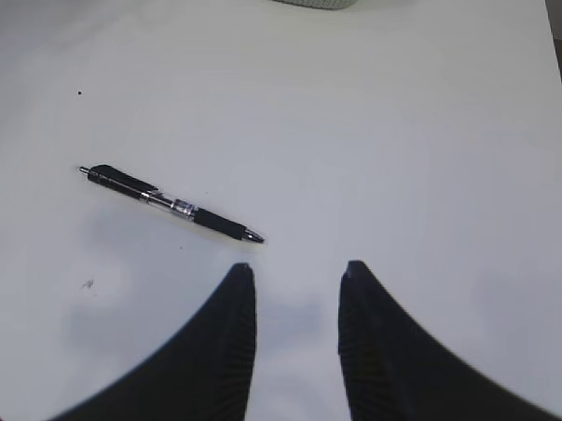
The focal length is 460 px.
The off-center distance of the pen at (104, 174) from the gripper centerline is 0.136 metres to the left.
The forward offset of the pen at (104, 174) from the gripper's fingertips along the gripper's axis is 0.214 metres.
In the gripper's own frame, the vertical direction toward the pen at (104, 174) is down.
